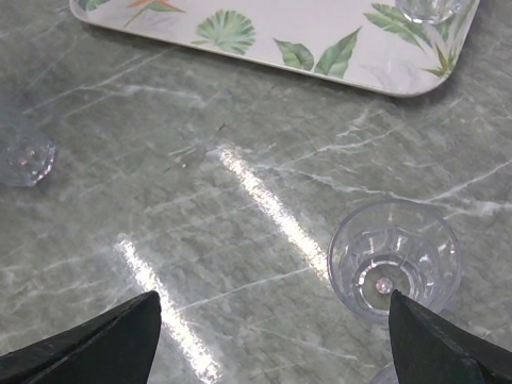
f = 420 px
Suppose the photo fades out column by column, beginning on the left. Is the leaf-print tray at (356, 42) gone before the middle of the picture?
Answer: no
Seen from the camera, would moving rightward make the gripper's sideways miss of the marble at (209, 173) worse?
Answer: yes
